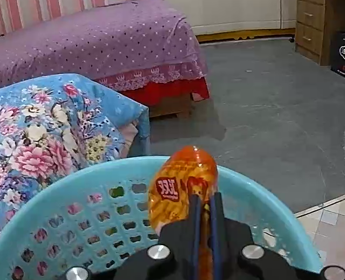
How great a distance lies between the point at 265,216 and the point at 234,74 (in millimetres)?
1615

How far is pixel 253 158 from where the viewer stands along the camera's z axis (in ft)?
3.22

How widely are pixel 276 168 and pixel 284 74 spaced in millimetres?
936

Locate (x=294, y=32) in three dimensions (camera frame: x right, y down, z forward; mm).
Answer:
(1241, -1122, 2372)

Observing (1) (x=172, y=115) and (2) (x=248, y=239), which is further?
(1) (x=172, y=115)

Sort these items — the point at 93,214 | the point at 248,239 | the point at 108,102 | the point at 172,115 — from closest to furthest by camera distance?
the point at 248,239 → the point at 93,214 → the point at 108,102 → the point at 172,115

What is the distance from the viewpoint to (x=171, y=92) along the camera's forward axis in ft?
3.68

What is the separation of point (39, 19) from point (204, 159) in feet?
10.42

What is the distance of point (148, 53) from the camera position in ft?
3.33

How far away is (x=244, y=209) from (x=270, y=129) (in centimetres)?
100.0

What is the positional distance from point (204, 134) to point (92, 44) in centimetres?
61.3

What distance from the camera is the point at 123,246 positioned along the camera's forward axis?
11.29 inches

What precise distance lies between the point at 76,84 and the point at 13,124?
0.17 meters

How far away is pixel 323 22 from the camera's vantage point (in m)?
1.50

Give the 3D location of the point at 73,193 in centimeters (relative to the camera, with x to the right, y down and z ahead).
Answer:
(-9.5, 5.0, 23.7)

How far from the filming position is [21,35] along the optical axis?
162.7cm

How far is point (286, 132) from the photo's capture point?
1.09 metres

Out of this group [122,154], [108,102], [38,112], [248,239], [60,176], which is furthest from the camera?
[108,102]

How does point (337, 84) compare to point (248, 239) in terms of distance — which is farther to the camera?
point (337, 84)

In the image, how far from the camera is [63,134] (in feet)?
1.22

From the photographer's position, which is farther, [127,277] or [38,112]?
[38,112]

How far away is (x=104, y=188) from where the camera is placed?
0.25 metres

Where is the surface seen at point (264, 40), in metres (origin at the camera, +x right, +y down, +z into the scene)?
(0.877, -0.960, 2.316)
